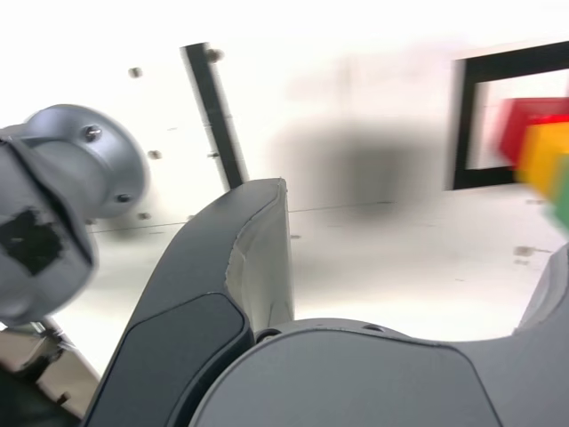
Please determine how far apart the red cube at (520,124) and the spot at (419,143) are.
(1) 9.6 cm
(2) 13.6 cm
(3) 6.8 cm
(3) 6.8 cm
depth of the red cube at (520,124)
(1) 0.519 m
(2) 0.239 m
(2) 0.239 m
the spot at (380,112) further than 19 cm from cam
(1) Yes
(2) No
(1) Yes
